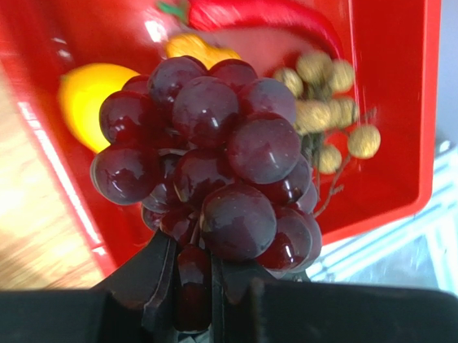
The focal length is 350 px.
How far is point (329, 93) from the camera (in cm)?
28.0
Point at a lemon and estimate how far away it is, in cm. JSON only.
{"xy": [94, 80], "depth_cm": 24.2}
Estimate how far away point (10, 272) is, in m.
0.352
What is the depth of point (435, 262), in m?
0.458
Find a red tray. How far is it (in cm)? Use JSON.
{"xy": [55, 32], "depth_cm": 27.0}
